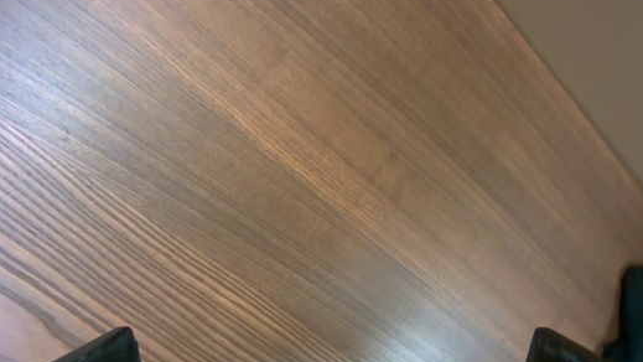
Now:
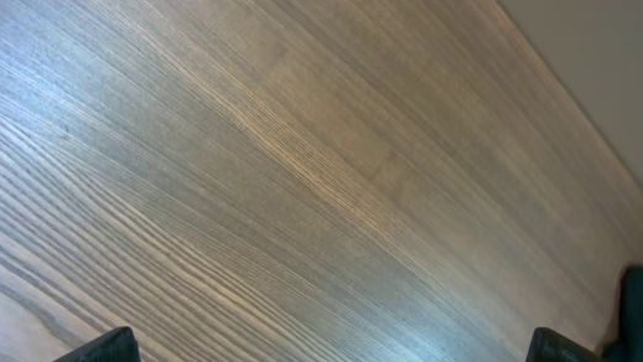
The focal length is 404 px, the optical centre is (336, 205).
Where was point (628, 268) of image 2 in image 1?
[628, 268]
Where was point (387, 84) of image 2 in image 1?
[386, 85]
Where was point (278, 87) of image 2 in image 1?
[277, 88]
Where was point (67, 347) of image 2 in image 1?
[67, 348]
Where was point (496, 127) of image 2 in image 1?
[495, 127]
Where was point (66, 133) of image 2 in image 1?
[66, 135]
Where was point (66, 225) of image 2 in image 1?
[66, 226]
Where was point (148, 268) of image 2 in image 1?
[148, 269]
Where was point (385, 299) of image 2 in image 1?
[386, 299]
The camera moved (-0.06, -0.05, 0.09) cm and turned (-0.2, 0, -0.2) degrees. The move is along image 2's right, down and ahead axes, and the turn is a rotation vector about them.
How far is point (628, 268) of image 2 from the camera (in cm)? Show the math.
Same point in image 1: (628, 268)
Lens distortion: small
Corrected for the turn = (628, 268) rotated by (0.2, 0, 0.2) degrees = (628, 268)
Parallax in x = 628 - 628 = 0 px, too small to triangulate
Depth by eye ≈ 66.7 cm
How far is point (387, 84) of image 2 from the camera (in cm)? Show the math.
Same point in image 1: (386, 85)
Lens distortion: small
Corrected for the turn = (386, 85) rotated by (0.2, 0, 0.2) degrees = (386, 84)
Parallax in x = 386 - 387 = -1 px, too small to triangulate
Depth by eye ≈ 47.5 cm
